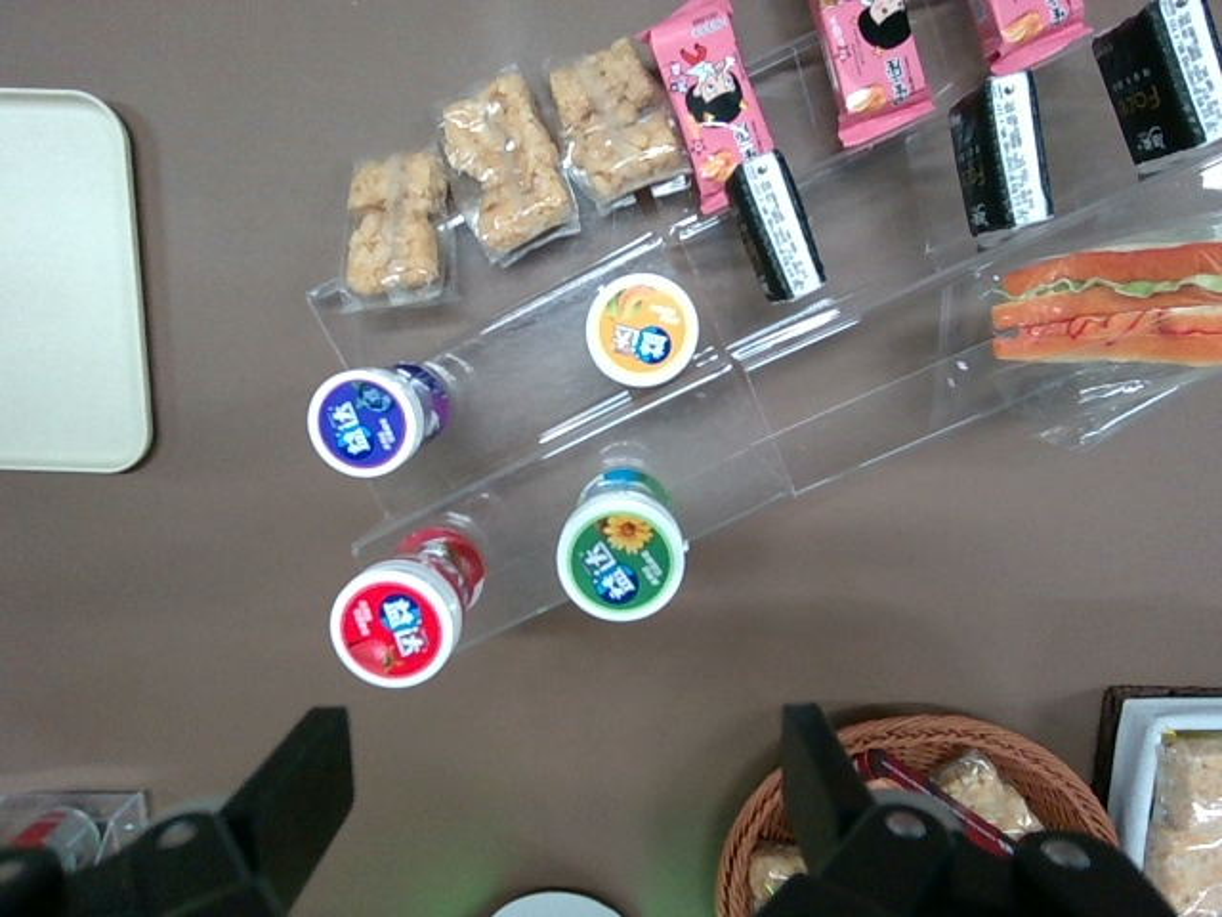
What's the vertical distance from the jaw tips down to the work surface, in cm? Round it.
39 centimeters
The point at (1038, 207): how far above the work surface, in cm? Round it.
14 centimeters
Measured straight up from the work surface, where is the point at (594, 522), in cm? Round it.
23 centimeters
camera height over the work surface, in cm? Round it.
53 centimeters
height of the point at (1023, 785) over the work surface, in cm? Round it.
4 centimeters
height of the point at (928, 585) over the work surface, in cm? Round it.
0 centimeters
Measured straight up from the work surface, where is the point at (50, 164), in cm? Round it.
0 centimeters
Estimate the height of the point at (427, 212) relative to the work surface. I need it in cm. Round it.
4 centimeters
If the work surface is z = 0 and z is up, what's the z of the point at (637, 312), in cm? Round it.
17 centimeters
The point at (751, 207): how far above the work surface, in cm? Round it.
14 centimeters
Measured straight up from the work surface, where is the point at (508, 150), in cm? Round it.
4 centimeters
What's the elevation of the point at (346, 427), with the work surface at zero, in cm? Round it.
17 centimeters
